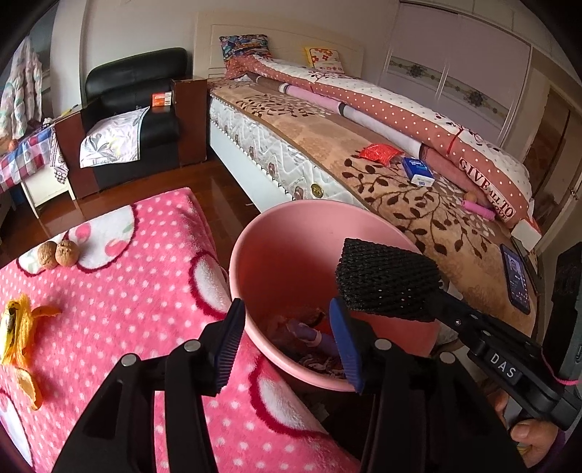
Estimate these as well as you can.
Find a red wrapper. Give the pixel, then the depth in cm.
(378,152), 43 centimetres
How far back from the lens is the black armchair? Answer in cm. Roughly is fine. Leave out the unit.
100
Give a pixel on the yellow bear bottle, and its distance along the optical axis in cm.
yellow bear bottle not visible
distance from camera to the point at (389,299)? Answer in cm. Roughly is fine. Leave out the unit.
16
